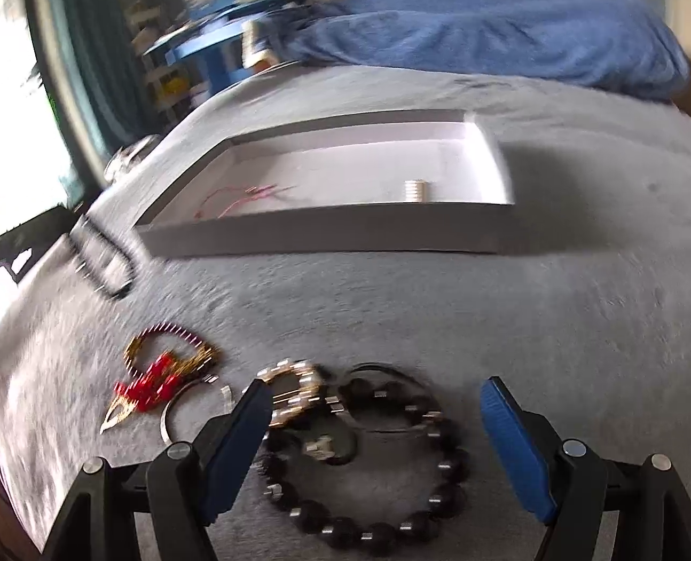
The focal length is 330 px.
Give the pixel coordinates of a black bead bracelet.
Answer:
(431,490)

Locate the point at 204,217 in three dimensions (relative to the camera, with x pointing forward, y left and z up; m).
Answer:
(0.294, 0.137, 0.062)

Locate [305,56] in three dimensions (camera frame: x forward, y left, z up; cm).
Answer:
(85.7, 14.2, 70.7)

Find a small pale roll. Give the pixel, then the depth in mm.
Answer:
(416,188), 250 mm

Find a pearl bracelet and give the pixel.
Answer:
(292, 383)

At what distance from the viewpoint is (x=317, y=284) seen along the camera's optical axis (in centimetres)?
20.0

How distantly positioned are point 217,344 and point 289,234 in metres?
0.08

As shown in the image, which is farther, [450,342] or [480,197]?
[480,197]

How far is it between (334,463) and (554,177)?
0.29 meters

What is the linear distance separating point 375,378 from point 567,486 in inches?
4.07

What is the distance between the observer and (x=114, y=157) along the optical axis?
1.42 m

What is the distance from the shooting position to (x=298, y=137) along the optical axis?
35.1cm

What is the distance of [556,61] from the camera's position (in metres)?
0.59

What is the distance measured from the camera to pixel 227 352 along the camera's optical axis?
17.6cm

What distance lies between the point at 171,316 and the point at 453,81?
0.64 m

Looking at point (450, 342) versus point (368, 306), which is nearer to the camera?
point (450, 342)

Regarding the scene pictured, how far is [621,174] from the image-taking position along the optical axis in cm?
24.5

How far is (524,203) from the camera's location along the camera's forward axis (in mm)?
226

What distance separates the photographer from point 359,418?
0.14 meters
